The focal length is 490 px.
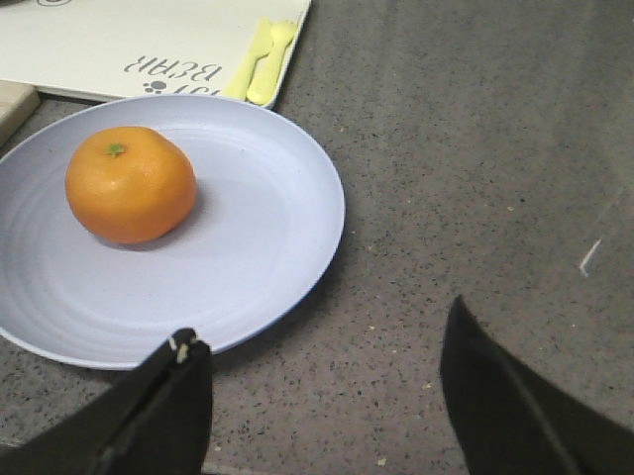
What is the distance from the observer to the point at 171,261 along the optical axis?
0.309 meters

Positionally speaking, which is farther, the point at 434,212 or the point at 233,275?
the point at 434,212

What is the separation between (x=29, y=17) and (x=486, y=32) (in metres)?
0.482

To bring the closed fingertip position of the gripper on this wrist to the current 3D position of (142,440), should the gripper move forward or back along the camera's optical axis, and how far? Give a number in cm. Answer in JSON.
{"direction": "back", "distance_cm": 3.9}

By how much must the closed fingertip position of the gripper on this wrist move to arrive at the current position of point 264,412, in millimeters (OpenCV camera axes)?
(-28, 64, 135)

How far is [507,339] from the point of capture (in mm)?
287

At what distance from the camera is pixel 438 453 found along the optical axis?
242mm

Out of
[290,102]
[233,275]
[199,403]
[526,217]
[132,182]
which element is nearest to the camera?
[199,403]

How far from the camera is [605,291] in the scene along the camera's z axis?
0.315m

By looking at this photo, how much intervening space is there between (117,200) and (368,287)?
0.517 feet

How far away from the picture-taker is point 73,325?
0.275 m

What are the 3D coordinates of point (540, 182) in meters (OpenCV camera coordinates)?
(0.176, -0.034, 0.382)

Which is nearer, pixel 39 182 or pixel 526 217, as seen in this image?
pixel 39 182

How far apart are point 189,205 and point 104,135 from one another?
2.56 inches

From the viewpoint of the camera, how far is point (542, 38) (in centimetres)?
54.1

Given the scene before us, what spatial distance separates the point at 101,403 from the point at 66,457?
0.016 meters

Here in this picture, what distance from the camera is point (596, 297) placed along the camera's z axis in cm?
31.1

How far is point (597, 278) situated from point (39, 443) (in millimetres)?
337

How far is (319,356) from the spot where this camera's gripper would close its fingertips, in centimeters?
16.3

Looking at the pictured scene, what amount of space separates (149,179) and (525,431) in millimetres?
251

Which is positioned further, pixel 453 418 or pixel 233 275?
pixel 233 275

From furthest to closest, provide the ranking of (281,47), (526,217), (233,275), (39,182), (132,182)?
(281,47), (526,217), (39,182), (233,275), (132,182)

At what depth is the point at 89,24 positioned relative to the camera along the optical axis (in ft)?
1.623

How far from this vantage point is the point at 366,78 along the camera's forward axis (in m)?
0.466

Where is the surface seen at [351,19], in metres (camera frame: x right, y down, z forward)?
(0.041, -0.229, 0.544)

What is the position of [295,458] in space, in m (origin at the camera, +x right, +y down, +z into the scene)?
(-0.009, 0.112, 0.237)

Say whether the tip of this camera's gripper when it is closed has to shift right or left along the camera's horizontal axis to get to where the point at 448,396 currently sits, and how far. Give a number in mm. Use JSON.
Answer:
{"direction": "right", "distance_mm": 27}
